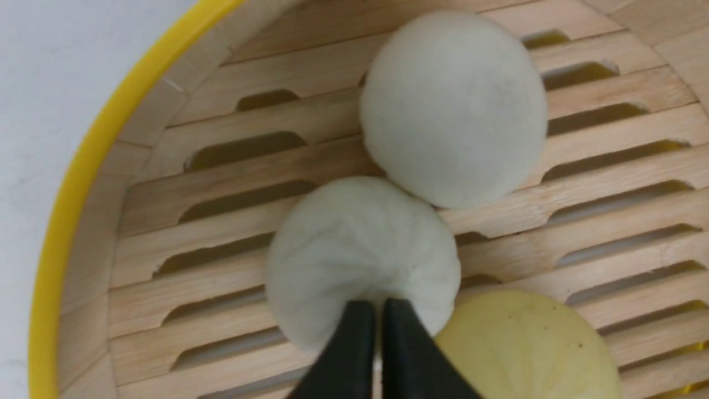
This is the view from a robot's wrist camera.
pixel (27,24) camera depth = 16.5 cm
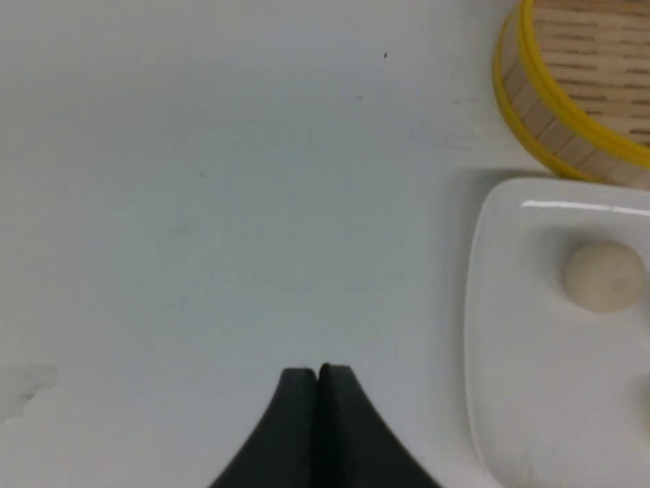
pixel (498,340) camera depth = 43.6 cm
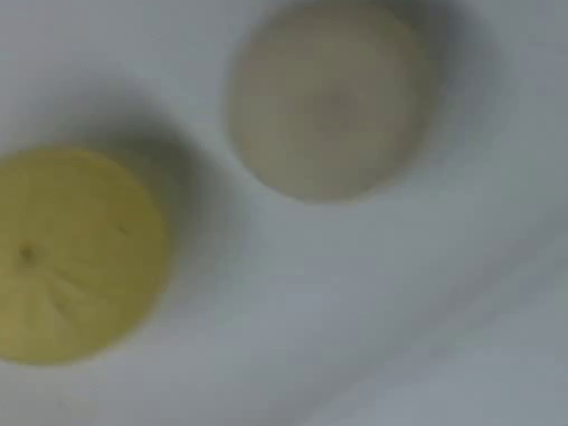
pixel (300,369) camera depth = 29.4 cm
